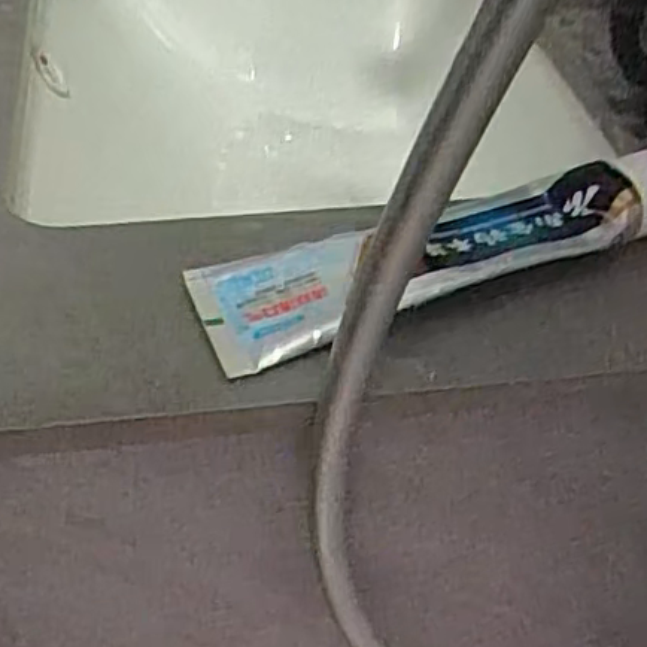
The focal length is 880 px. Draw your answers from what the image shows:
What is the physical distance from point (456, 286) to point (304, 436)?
75 millimetres

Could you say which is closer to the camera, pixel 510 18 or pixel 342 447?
pixel 510 18

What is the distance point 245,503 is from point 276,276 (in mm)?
88

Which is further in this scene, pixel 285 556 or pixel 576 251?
pixel 285 556

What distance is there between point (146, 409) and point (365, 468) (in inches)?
3.78

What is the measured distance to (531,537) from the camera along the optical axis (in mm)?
405

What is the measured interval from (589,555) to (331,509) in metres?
0.184

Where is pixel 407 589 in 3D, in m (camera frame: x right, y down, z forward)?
(0.040, 0.126, 0.416)

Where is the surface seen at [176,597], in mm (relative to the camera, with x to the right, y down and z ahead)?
(-65, 121, 385)

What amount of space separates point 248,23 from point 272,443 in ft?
2.094

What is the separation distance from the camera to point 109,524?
33.2cm

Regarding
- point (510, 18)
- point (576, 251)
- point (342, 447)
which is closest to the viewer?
point (510, 18)

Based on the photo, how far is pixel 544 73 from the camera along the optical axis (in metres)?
0.442

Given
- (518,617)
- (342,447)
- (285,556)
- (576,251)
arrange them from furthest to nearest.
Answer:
(518,617), (285,556), (576,251), (342,447)

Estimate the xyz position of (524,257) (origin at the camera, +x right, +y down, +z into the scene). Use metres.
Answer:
(0.071, -0.023, 0.317)

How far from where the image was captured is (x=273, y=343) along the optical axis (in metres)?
0.298

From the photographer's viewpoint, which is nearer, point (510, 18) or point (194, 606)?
point (510, 18)

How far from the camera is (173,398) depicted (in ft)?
0.936

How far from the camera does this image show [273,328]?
0.304 m

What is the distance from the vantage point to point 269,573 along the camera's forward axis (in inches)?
14.96

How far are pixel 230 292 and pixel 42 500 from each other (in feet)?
0.330

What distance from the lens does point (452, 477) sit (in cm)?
35.0

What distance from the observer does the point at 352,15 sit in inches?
35.03
